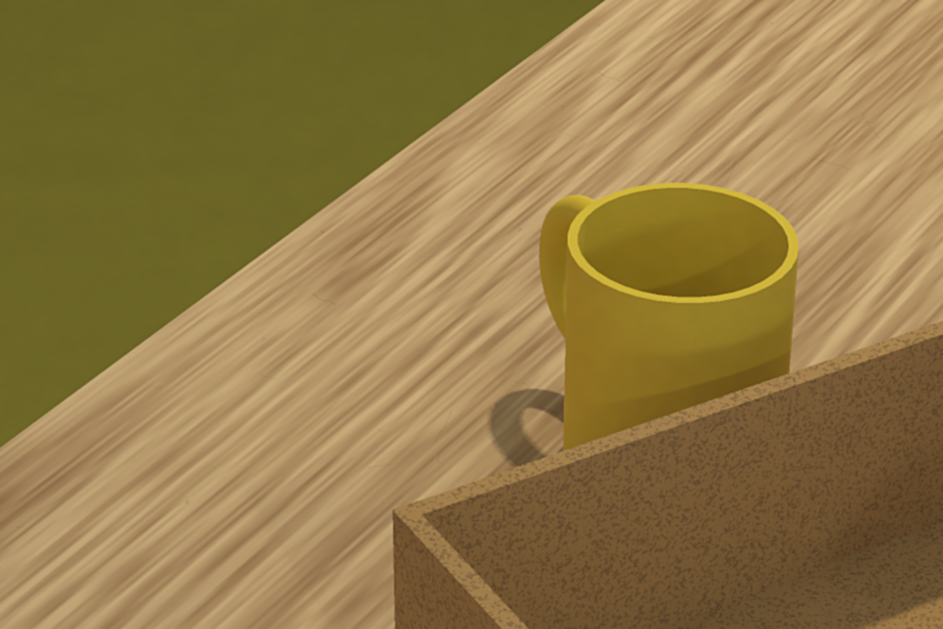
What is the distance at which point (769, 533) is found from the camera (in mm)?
817

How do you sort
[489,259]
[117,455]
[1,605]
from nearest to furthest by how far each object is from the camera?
[1,605] < [117,455] < [489,259]

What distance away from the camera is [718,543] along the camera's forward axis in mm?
807

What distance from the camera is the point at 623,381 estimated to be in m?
0.834

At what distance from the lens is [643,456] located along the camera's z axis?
0.773 m

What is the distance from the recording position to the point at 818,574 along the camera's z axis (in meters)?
0.834

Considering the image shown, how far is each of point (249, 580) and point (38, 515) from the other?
0.247 feet

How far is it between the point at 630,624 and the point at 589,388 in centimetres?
8.0

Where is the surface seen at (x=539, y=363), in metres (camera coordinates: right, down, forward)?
(0.023, 0.016, 0.936)

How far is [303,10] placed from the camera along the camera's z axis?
2591mm

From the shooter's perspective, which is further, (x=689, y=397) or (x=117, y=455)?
(x=117, y=455)

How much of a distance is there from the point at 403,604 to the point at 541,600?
4.7 centimetres

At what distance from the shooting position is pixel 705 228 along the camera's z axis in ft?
2.870

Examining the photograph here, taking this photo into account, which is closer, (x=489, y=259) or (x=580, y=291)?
(x=580, y=291)

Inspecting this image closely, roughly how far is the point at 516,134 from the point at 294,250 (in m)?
0.118

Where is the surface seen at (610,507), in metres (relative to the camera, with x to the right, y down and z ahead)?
(0.039, 0.054, 0.776)

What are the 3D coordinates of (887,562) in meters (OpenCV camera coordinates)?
(0.126, 0.075, 0.838)

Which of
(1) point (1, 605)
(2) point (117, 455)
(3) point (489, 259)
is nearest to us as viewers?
(1) point (1, 605)

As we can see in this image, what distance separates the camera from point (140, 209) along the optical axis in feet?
7.491

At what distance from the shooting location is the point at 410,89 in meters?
2.459

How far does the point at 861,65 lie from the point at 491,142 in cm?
16.3
